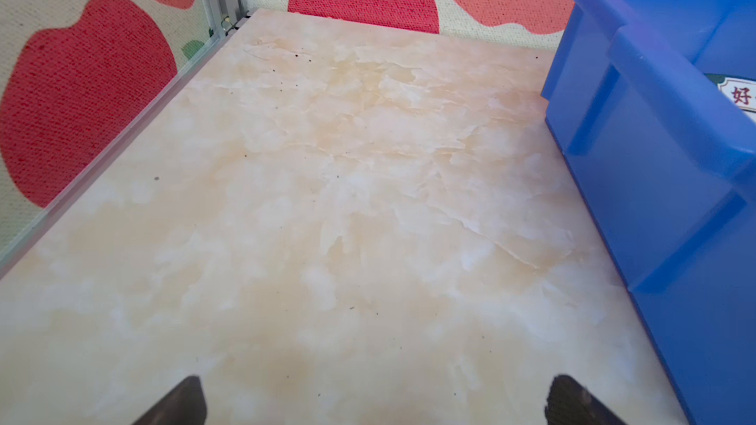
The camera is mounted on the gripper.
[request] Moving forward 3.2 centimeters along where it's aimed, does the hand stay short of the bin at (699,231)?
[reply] yes
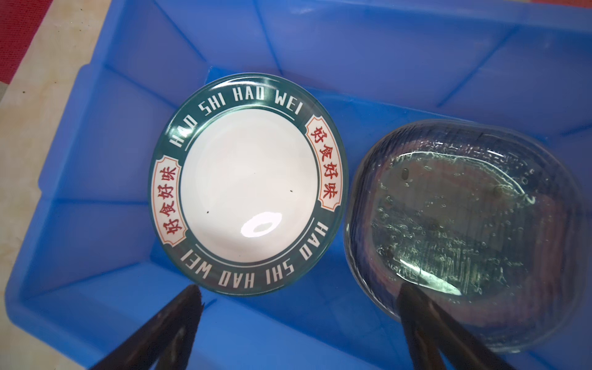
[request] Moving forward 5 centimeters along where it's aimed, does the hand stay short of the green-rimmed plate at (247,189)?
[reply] yes
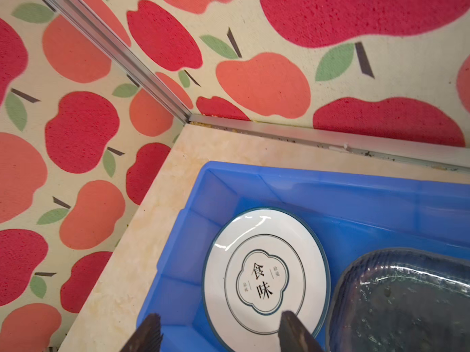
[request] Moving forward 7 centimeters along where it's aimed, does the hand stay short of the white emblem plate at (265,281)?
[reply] yes
